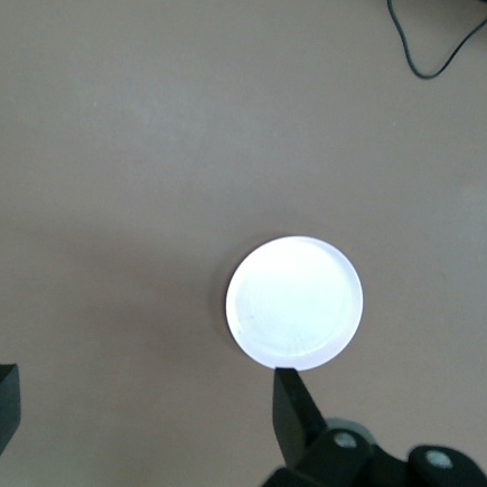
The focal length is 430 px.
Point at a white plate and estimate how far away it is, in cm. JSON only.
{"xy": [294, 293], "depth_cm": 59.5}
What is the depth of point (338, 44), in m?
0.569
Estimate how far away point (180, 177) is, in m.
0.581
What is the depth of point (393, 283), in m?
0.601
